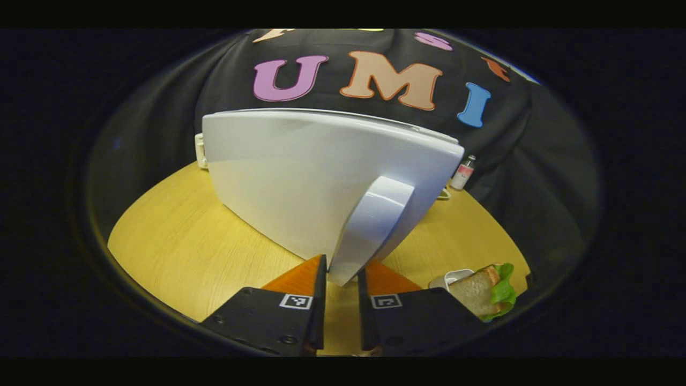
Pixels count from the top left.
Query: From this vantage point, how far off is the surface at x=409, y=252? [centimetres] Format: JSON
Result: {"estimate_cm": 27.0}
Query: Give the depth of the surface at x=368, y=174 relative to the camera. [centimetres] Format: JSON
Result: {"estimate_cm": 9.6}
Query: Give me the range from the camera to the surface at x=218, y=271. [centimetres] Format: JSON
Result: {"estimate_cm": 17.7}
